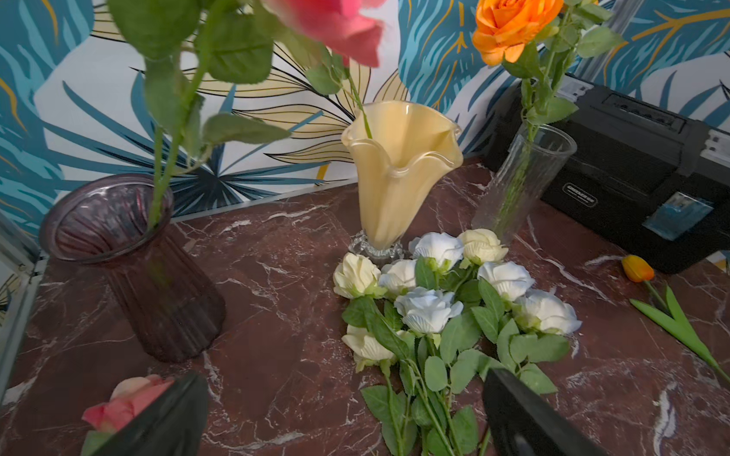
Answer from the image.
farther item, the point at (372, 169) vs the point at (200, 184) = the point at (200, 184)
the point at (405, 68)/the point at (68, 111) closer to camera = the point at (68, 111)
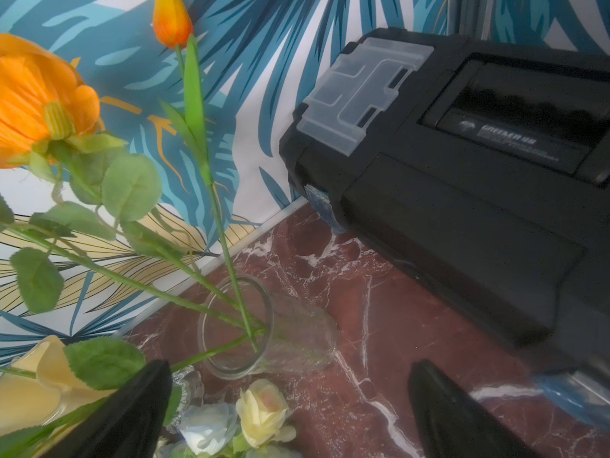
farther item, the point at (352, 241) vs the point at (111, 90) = the point at (352, 241)
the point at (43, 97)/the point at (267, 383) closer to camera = the point at (43, 97)
